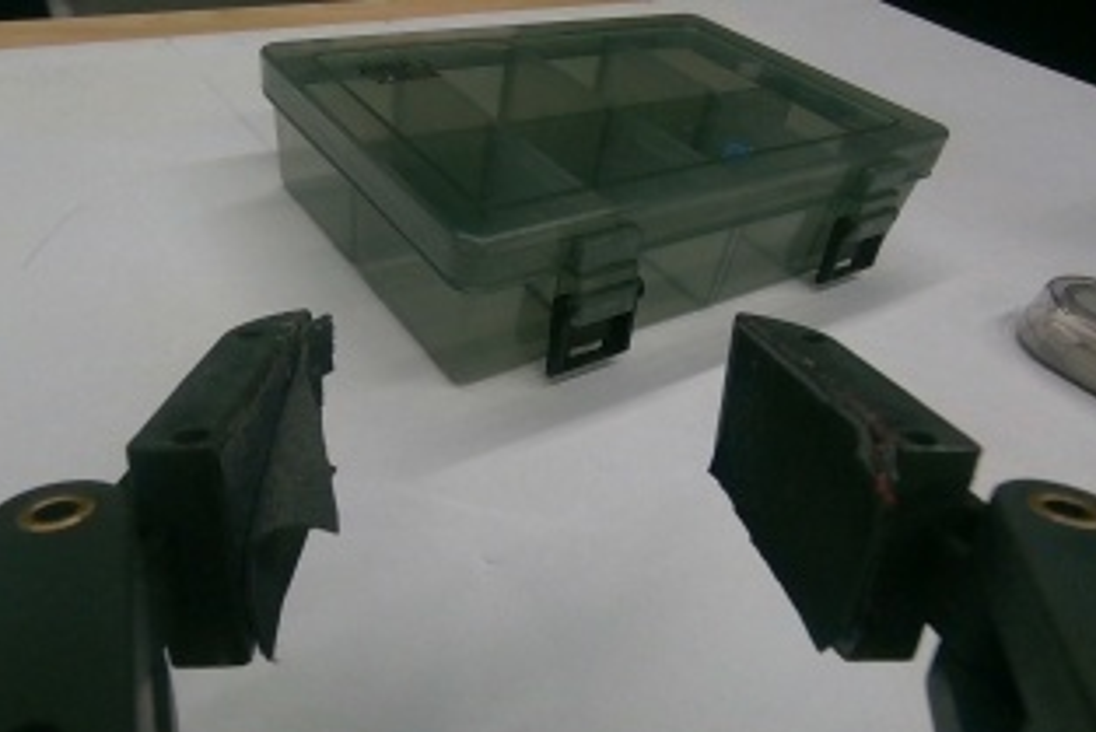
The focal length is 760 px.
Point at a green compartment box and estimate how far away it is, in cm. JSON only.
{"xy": [526, 208], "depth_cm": 27.7}
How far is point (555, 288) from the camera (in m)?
0.295
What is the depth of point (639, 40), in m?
0.438
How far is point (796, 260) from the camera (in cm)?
38.3
